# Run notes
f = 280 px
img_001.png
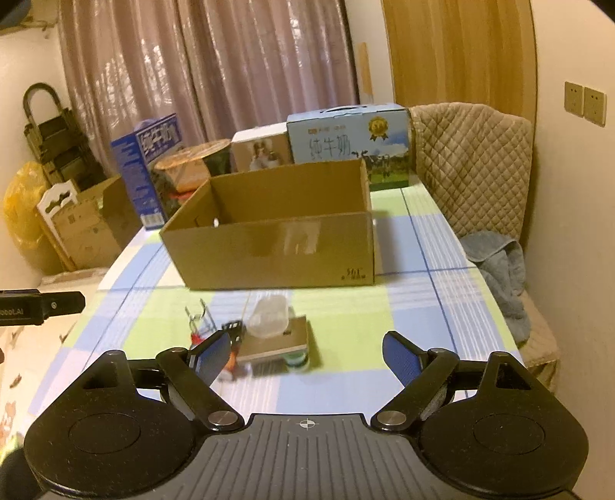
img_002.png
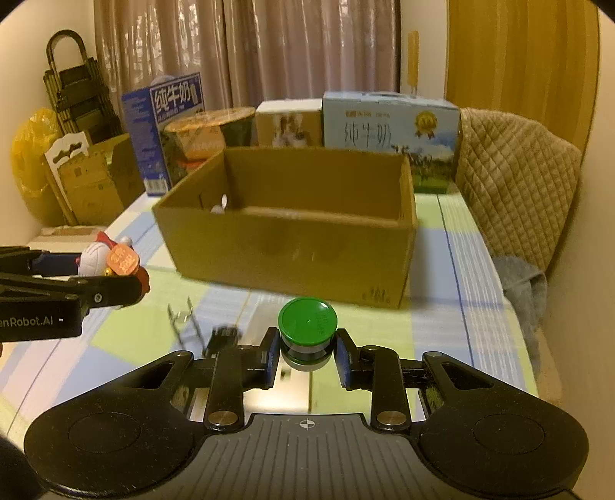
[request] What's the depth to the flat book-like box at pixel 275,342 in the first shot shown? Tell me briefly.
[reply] Depth: 13.5 inches.
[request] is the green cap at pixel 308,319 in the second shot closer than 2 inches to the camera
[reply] no
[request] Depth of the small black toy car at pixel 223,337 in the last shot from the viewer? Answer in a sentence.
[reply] It's about 12.6 inches away.
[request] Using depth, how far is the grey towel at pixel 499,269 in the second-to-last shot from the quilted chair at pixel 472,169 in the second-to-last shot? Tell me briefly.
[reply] Around 11.6 inches, point to point.
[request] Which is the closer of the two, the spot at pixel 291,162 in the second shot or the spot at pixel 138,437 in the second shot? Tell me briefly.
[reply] Closer: the spot at pixel 138,437 in the second shot
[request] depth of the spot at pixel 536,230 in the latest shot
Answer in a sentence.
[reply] It's 24.4 inches away.
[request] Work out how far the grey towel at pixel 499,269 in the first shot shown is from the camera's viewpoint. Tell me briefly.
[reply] About 27.3 inches from the camera.
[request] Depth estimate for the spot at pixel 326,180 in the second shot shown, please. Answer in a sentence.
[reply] I'd say 18.9 inches.
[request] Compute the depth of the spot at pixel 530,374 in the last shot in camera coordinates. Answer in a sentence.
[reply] The camera is 10.0 inches from the spot at pixel 530,374 in the last shot.
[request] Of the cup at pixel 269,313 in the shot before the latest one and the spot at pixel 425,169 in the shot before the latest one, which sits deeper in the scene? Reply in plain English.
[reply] The spot at pixel 425,169 in the shot before the latest one.
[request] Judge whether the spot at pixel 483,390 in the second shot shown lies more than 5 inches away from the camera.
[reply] no
